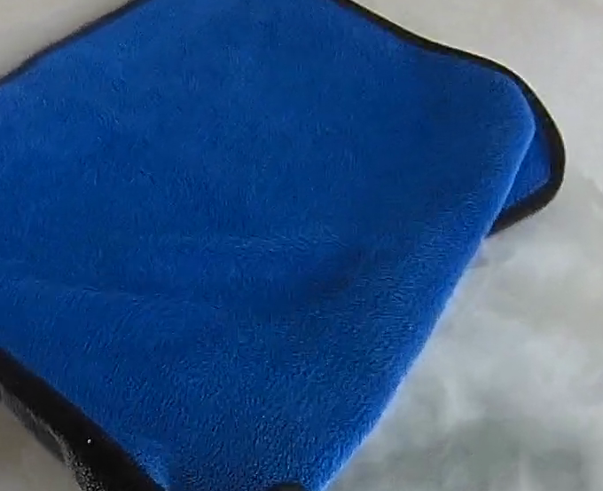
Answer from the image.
Report the depth value at the point at 356,228.
=> 31.0cm
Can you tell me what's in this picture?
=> A fluffy blue cloth with black edging lies folded on a pale, marbled surface.
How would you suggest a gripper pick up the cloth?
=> Pinch a fold or an edge of the fabric gently and lift it slowly.
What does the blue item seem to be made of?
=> Soft, plush fabric, possibly microfiber
How far does the camera sit from the towel near 199,206?
=> 30.4cm
What depth does the camera see the point at 536,209 at?
=> 34.9cm
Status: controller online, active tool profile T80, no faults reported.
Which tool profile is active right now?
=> The active tool profile is T80.
